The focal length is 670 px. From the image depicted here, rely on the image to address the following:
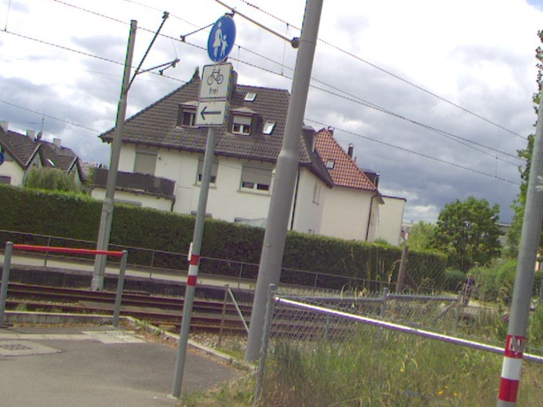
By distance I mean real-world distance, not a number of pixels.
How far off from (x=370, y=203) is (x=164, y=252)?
96.9 feet

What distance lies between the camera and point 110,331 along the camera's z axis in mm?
9580

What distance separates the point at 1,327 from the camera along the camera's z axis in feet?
29.3

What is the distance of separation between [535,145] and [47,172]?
46620 millimetres

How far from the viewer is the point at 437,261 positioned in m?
31.0

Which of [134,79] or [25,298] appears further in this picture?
[134,79]

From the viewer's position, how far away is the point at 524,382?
6.92 meters

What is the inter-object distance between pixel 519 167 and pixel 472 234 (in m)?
25.9

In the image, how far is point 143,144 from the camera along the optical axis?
38.7 meters

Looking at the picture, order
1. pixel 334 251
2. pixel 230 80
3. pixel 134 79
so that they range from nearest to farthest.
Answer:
pixel 230 80
pixel 134 79
pixel 334 251

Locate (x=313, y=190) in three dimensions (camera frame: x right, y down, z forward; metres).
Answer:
(2.62, -0.74, 40.75)

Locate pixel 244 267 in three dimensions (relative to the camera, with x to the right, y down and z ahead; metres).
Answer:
(-1.05, 2.47, 26.94)

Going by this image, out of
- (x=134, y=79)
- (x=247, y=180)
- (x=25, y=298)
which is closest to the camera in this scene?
(x=25, y=298)

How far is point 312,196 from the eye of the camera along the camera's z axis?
134 feet

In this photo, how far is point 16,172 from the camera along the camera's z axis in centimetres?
6771

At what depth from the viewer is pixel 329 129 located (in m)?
60.1

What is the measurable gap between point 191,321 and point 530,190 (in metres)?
29.2

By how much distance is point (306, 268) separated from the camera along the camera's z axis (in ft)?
90.0

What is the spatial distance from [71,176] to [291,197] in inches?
2412

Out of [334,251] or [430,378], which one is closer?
[430,378]

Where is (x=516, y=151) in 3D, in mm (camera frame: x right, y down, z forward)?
(14507, -2947, 38713)

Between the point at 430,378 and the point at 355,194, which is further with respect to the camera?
the point at 355,194

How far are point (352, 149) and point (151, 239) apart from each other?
37.1 meters
